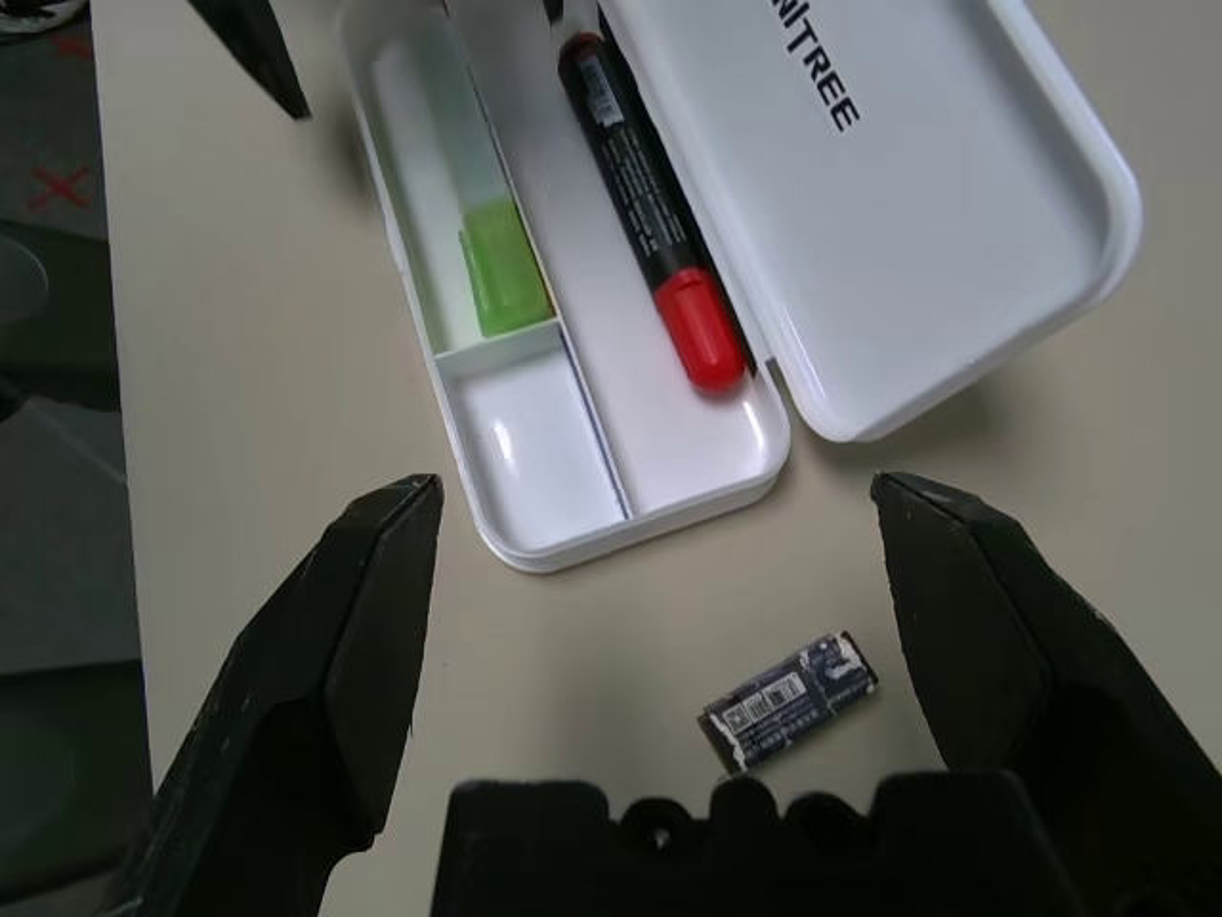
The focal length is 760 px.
Input: What distance is there between the box at pixel [650, 522] and the marker at pixel [650, 213]?
1: 4 in 2: 1 in 3: 2 in 4: 6 in
Output: 1
Input: Figure out whether the little block at pixel [787, 700] or the marker at pixel [650, 213] is nearer the camera.
1: the marker 2: the little block
Output: 2
Input: Depth reading at the box at pixel [650, 522]?
1: 8 in 2: 12 in
Output: 1
